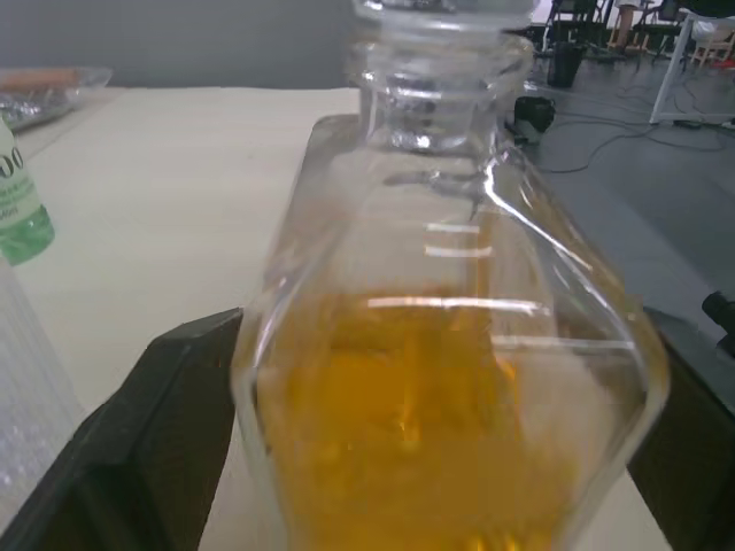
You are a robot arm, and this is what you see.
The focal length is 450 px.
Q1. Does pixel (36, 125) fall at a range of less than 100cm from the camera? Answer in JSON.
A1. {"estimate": true}

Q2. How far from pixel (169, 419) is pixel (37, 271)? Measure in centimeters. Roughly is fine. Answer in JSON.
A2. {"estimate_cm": 26}

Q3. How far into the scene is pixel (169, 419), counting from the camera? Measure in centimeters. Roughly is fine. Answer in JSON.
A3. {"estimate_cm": 6}

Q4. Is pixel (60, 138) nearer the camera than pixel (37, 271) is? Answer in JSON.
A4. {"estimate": false}

